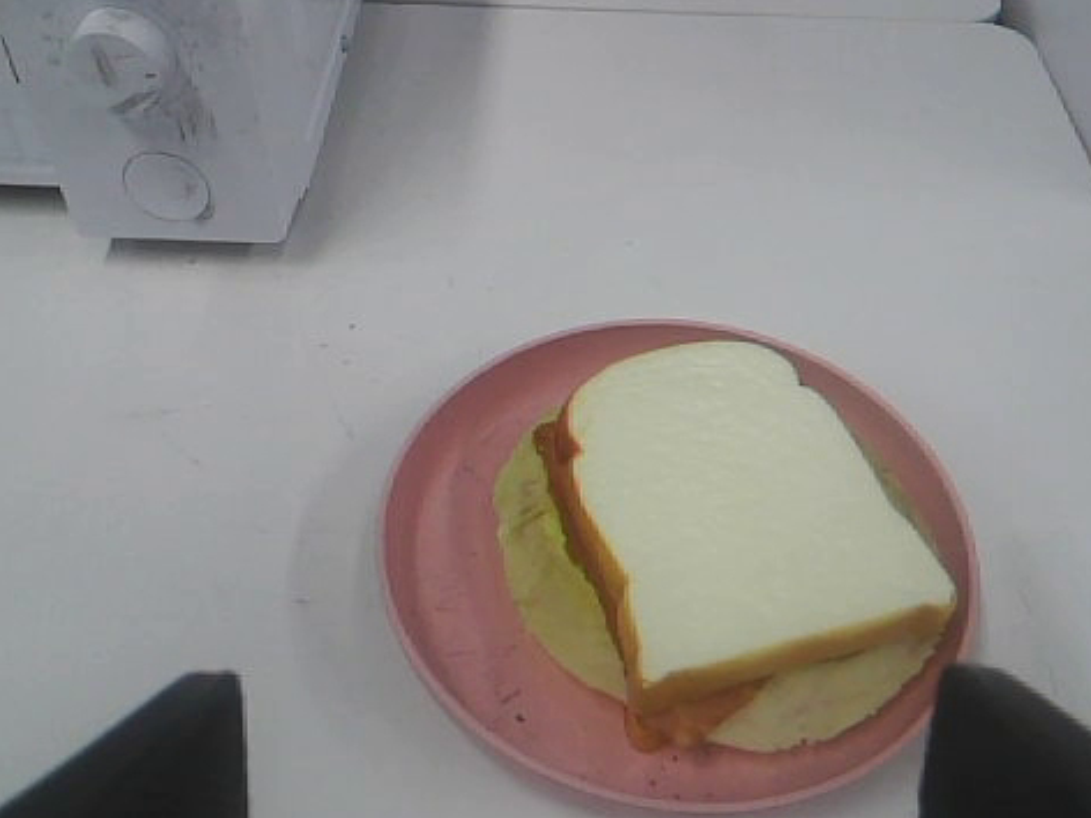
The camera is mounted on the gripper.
How far apart, point to point, are the round button at x=167, y=186 and the round pink plate at x=481, y=664?
[A] 38 centimetres
[B] 25 centimetres
=> B
is the round button at x=167, y=186 over 6 centimetres wide
[A] No
[B] Yes
=> A
Is the round pink plate at x=481, y=664 small enough across to fit a 32 centimetres opening?
[A] Yes
[B] No
=> A
Where along the depth axis is the round button at x=167, y=186, counting from the camera?
[A] 209 centimetres
[B] 49 centimetres
[C] 432 centimetres
[D] 101 centimetres
=> B
